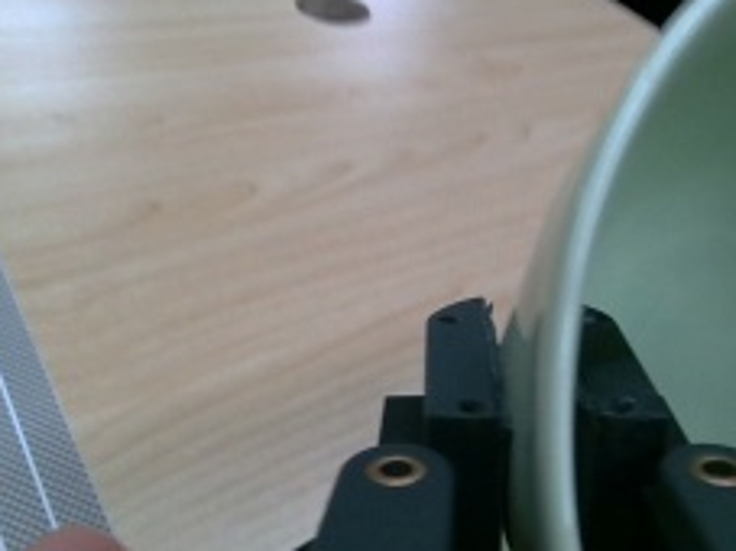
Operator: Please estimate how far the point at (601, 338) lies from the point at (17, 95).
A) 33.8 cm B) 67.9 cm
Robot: A
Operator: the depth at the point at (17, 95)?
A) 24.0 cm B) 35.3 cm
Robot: B
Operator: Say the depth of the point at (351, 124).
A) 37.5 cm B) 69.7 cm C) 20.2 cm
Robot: A
